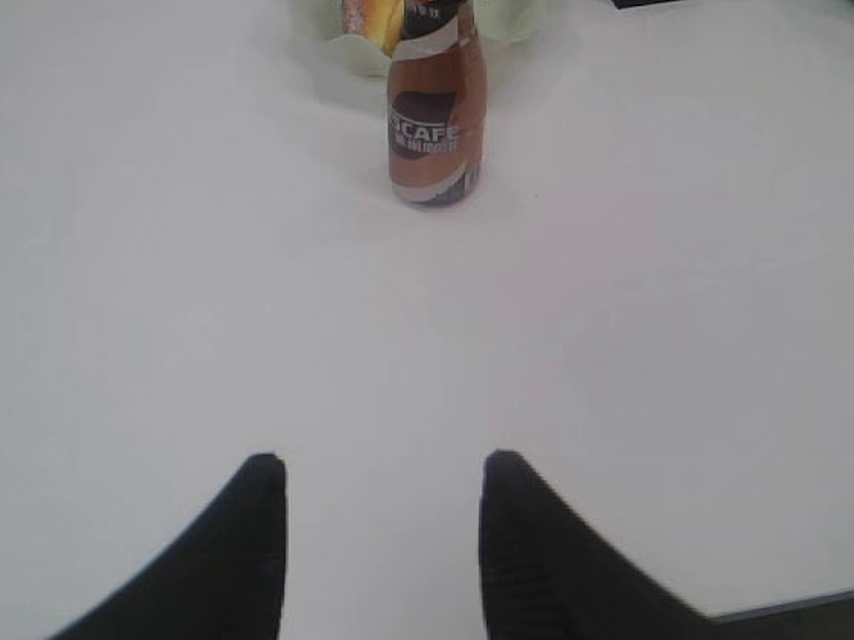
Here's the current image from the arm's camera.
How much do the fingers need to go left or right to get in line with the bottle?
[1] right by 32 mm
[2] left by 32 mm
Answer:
1
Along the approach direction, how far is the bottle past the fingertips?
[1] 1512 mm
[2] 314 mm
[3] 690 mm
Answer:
2
